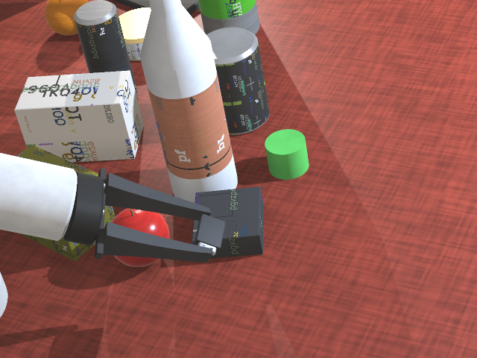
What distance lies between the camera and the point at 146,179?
1.377 meters

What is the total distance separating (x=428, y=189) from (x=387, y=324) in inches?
7.96

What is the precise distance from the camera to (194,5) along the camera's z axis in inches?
64.58

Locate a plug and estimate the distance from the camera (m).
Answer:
[209,233], 1.128 m

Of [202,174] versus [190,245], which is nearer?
[190,245]

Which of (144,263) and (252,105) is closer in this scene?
(144,263)

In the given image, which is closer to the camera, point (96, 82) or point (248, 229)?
point (248, 229)

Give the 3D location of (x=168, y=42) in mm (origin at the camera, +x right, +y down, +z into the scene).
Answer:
(-72, -138, 1199)

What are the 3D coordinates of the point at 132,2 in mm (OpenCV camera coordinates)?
(-151, -250, 1671)

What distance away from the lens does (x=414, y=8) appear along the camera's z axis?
61.82 inches

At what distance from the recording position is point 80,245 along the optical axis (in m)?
1.283

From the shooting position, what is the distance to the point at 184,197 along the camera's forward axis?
1325 millimetres

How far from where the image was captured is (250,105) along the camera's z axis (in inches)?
54.70

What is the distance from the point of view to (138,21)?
1583 mm

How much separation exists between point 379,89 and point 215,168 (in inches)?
10.44

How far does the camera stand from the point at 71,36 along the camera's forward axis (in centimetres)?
164.7

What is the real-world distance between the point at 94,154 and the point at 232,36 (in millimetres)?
217

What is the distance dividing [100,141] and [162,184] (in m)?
0.097
